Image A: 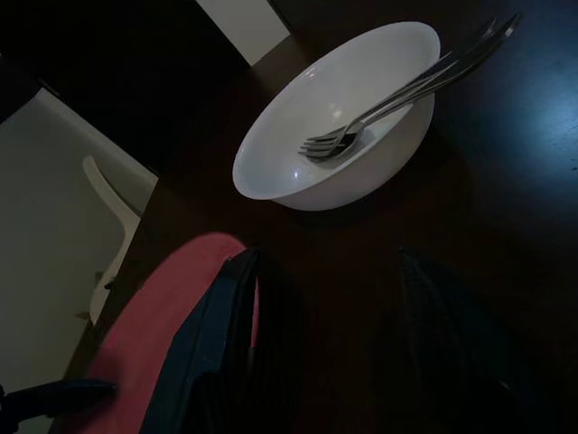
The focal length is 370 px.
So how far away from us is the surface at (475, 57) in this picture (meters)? It's roughly 0.142 meters from the lens.
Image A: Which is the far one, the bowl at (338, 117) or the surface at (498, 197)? It would be the bowl at (338, 117).
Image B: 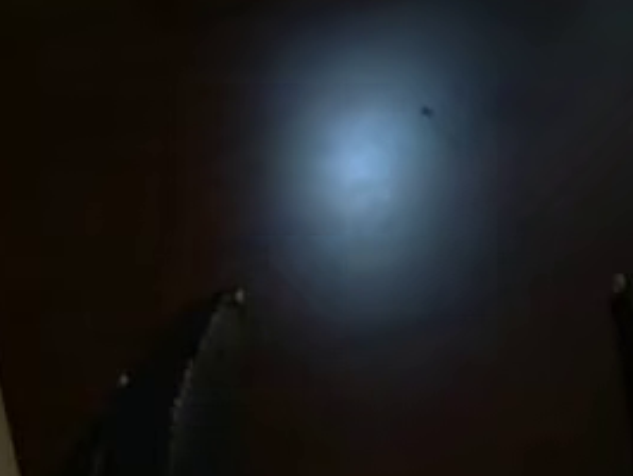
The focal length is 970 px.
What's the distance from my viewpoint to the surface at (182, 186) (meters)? It's roughly 0.324 meters from the lens.
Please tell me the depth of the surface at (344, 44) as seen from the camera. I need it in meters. The camera is 0.380 meters from the surface at (344, 44).
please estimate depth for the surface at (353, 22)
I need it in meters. 0.390 meters from the camera.
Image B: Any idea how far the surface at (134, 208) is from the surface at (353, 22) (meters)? They're about 0.129 meters apart.
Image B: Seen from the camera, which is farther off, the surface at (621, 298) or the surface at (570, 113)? My answer is the surface at (570, 113).
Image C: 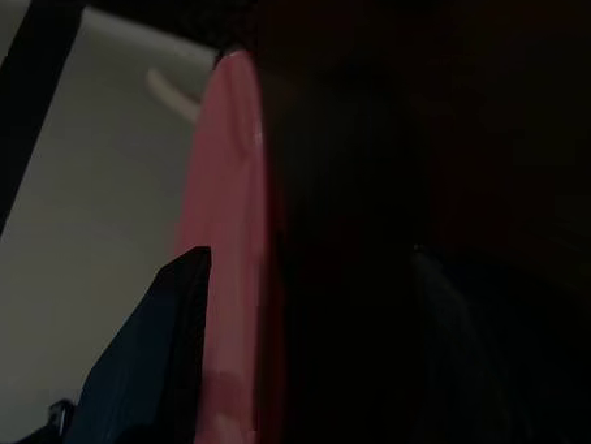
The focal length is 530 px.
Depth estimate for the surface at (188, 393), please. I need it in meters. 0.081 meters.
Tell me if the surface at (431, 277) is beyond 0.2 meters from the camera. no
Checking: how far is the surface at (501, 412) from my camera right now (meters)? About 0.074 meters.
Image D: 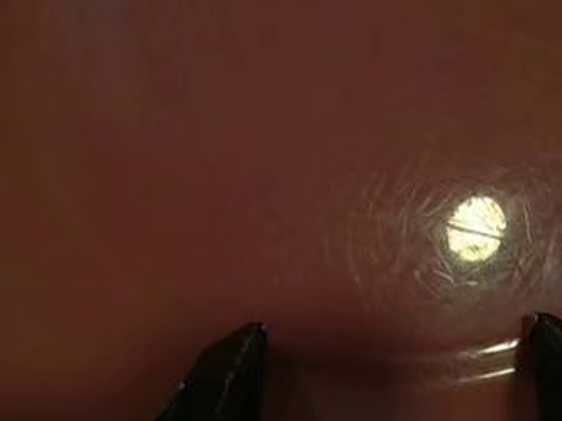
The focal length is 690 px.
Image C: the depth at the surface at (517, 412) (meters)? 0.073 meters or so.
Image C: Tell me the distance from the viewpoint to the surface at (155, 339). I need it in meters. About 0.077 meters from the camera.
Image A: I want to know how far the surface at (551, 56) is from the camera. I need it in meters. It's about 0.197 meters away.
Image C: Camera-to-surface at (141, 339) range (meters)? The surface at (141, 339) sits about 0.077 meters away.
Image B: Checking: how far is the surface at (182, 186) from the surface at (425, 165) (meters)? Looks like 0.082 meters.
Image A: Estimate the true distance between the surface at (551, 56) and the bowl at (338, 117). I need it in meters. Straight line: 0.134 meters.
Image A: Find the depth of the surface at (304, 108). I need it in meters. Maybe 0.293 meters.
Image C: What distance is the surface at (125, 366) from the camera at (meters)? Around 0.073 meters.
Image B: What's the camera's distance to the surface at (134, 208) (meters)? 0.318 meters.
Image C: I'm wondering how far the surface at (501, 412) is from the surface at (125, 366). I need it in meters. The distance is about 0.052 meters.
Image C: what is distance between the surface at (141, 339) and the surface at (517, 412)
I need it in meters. Roughly 0.053 meters in a straight line.
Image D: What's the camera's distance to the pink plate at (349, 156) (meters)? Somewhere near 0.107 meters.
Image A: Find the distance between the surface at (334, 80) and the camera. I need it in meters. I'd say 0.277 meters.
